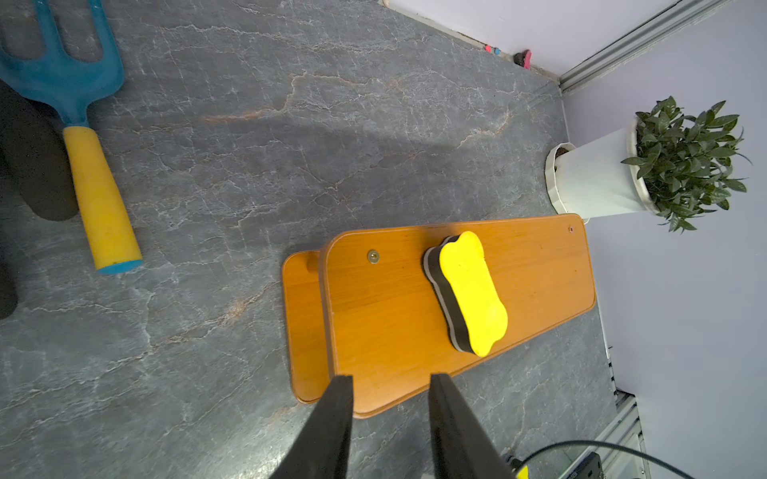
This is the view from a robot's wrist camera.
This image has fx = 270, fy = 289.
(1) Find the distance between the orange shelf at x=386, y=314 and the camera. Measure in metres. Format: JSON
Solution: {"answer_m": 0.157}
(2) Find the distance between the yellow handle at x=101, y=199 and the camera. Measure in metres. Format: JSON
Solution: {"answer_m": 0.192}
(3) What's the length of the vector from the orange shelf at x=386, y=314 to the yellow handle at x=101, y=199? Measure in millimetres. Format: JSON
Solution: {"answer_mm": 217}
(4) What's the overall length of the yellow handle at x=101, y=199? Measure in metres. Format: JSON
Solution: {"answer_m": 0.098}
